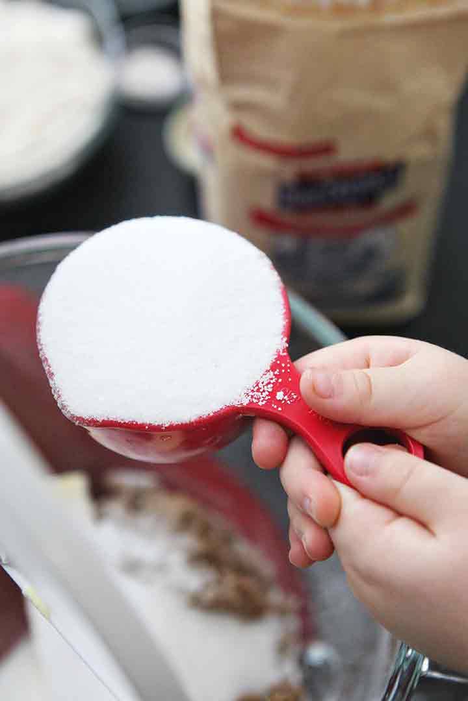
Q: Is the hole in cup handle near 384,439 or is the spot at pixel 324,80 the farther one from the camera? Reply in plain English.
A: Measured from the camera, the farther of the hole in cup handle near 384,439 and the spot at pixel 324,80 is the spot at pixel 324,80.
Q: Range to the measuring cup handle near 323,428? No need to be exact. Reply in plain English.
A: In this image, the depth of the measuring cup handle near 323,428 is roughly 435 mm.
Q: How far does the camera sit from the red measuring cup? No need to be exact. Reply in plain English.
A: The red measuring cup has a depth from the camera of 452 mm.
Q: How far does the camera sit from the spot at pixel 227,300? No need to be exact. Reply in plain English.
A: The camera sees the spot at pixel 227,300 at a depth of 459 mm.
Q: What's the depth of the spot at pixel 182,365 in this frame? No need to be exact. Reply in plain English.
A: In camera coordinates, the spot at pixel 182,365 has a depth of 445 mm.
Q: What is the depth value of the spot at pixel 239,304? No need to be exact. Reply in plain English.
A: The depth of the spot at pixel 239,304 is 459 mm.
